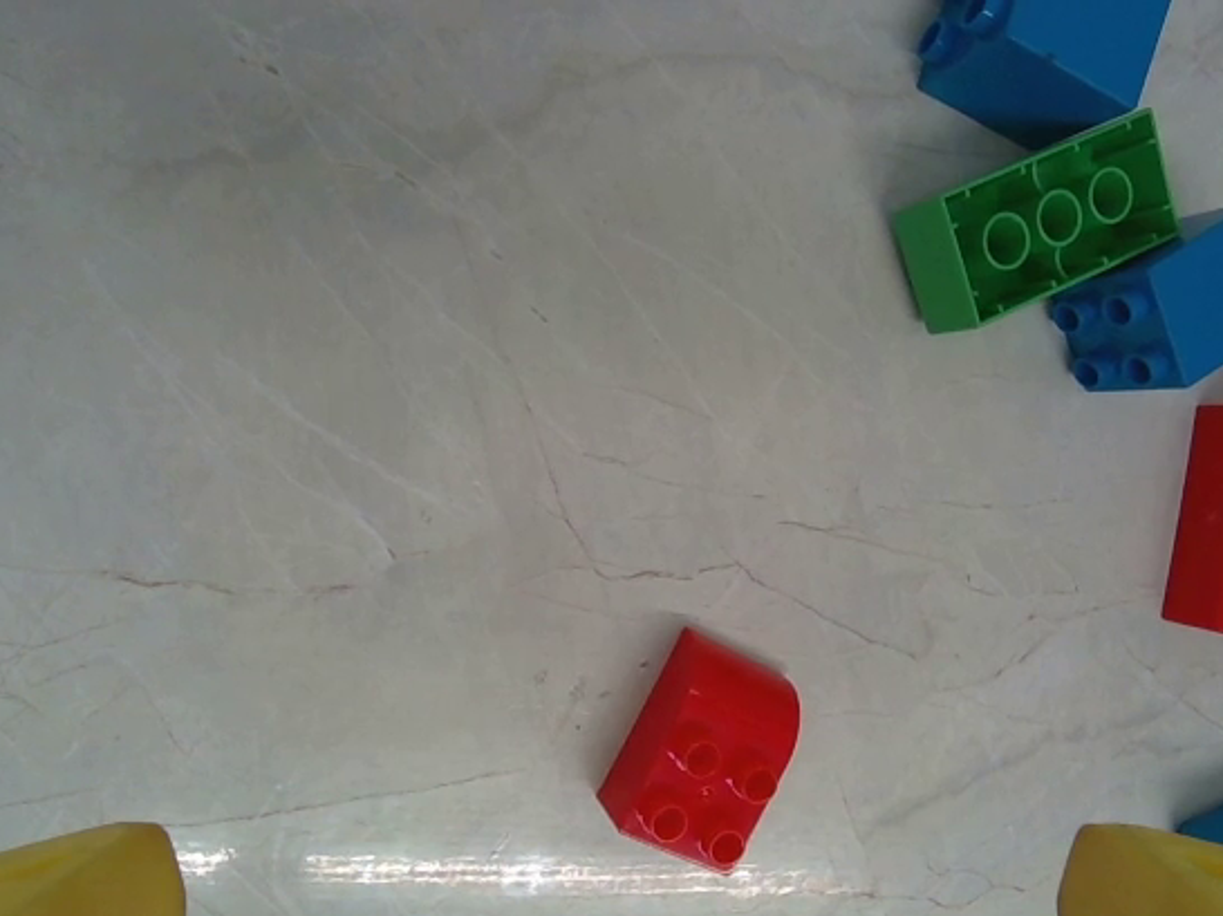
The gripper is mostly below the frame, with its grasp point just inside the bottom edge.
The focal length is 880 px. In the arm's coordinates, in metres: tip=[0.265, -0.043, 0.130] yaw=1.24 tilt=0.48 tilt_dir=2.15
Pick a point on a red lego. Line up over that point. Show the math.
Red lego: pixel (704, 755)
Where the gripper would land: (466, 656)
Gap right in the picture ≈ 0.050 m
Gap up in the picture ≈ -0.022 m
Picture right, in the arm's axes = (cos(yaw), sin(yaw)) = (cos(1.24), sin(1.24)) = (0.325, 0.946)
Picture up, in the arm's axes = (-sin(yaw), cos(yaw)) = (-0.946, 0.325)
Move = gap right × picture right + gap up × picture up = 0.050 × (0.325, 0.946) + (-0.022) × (-0.946, 0.325) = (0.037, 0.040) m
Goal = tip + move = (0.265, -0.043) + (0.037, 0.040) = (0.302, -0.003) m
Length of the move = √(0.037² + 0.040²) = 0.054 m
Lined up before the move (within 0.02 m)? 0.054 ≥ 0.02, so no
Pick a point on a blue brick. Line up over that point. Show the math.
Blue brick: pixel (1038, 68)
Where the gripper would land: (466, 656)
Gap right in the picture ≈ 0.123 m
Gap up in the picture ≈ 0.130 m
Picture right, in the arm's axes = (cos(yaw), sin(yaw)) = (cos(1.24), sin(1.24)) = (0.325, 0.946)
Picture up, in the arm's axes = (-sin(yaw), cos(yaw)) = (-0.946, 0.325)
Move = gap right × picture right + gap up × picture up = 0.123 × (0.325, 0.946) + 0.130 × (-0.946, 0.325) = (-0.083, 0.159) m
Goal = tip + move = (0.265, -0.043) + (-0.083, 0.159) = (0.182, 0.116) m
Length of the move = √((-0.083)² + 0.159²) = 0.179 m
Lined up before the move (within 0.02 m)? 0.179 ≥ 0.02, so no
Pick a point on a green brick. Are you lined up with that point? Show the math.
Green brick: pixel (1067, 213)
Where the gripper would land: (466, 656)
Gap right in the picture ≈ 0.140 m
Gap up in the picture ≈ 0.102 m
Picture right, in the arm's axes = (cos(yaw), sin(yaw)) = (cos(1.24), sin(1.24)) = (0.325, 0.946)
Picture up, in the arm's axes = (-sin(yaw), cos(yaw)) = (-0.946, 0.325)
Move = gap right × picture right + gap up × picture up = 0.140 × (0.325, 0.946) + 0.102 × (-0.946, 0.325) = (-0.051, 0.166) m
Goal = tip + move = (0.265, -0.043) + (-0.051, 0.166) = (0.214, 0.123) m
Length of the move = √((-0.051)² + 0.166²) = 0.174 m
Lined up (within 0.02 m)? 0.174 ≥ 0.02, so no
